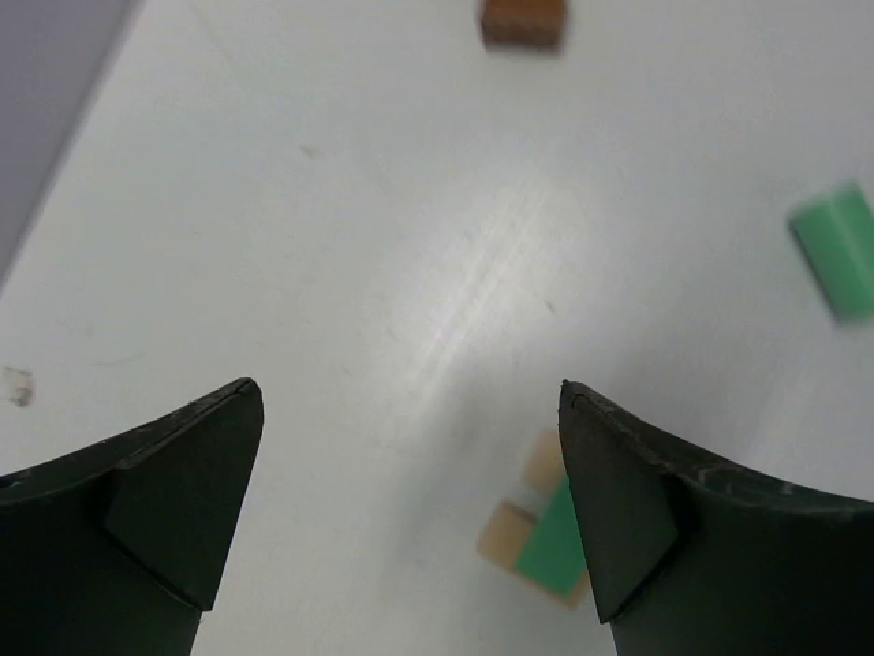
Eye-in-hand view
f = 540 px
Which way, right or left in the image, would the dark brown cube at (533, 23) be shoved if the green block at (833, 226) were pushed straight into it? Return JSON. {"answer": "left"}
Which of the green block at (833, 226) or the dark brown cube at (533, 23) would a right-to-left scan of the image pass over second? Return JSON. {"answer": "the dark brown cube"}
